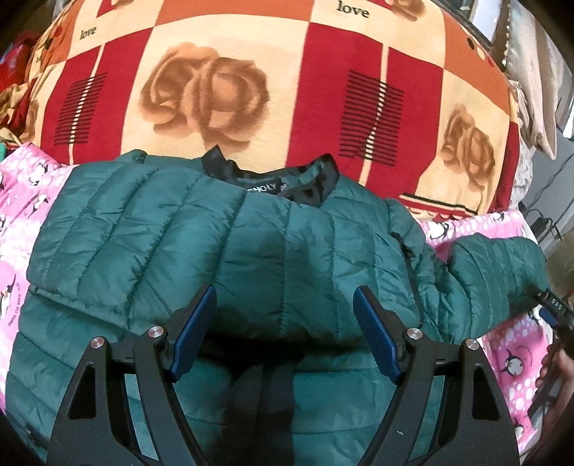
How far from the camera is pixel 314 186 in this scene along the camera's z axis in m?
0.260

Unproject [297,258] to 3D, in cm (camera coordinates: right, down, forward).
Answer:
(1.1, 1.9, 18.1)

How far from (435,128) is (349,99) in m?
0.176

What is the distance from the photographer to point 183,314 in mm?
83

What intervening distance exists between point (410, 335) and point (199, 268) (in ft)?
0.417

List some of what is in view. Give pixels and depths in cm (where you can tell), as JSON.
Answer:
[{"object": "dark green quilted puffer jacket", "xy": [222, 243], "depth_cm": 15.9}, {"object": "pink penguin-print sheet", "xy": [22, 215]}]

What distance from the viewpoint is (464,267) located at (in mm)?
213

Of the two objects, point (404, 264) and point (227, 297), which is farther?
point (404, 264)

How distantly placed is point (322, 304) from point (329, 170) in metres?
0.178

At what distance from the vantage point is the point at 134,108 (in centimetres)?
23.8

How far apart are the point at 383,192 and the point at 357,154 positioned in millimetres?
74

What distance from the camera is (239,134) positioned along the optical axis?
27.4cm

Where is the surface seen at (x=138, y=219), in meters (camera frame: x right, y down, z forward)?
(-0.117, -0.012, 0.150)

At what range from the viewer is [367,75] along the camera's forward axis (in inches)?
10.02

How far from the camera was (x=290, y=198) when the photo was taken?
0.824ft

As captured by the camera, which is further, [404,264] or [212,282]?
[404,264]

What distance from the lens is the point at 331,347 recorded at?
0.491 ft

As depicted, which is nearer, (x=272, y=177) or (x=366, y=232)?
(x=366, y=232)
